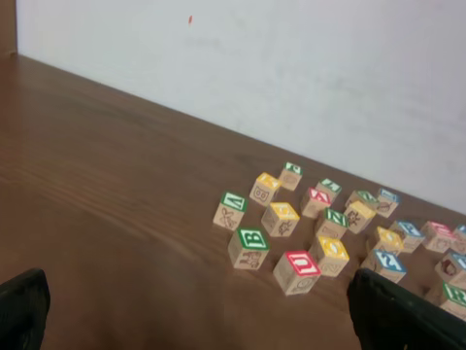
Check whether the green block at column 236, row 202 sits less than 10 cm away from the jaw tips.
no
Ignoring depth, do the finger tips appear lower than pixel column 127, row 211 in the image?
yes
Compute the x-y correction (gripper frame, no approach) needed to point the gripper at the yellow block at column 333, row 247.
right by 15.2 cm / down by 15.3 cm
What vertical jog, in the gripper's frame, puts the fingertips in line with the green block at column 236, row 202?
down by 11.9 cm
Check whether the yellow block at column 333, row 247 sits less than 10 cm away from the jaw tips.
no
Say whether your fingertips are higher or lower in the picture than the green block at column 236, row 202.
lower
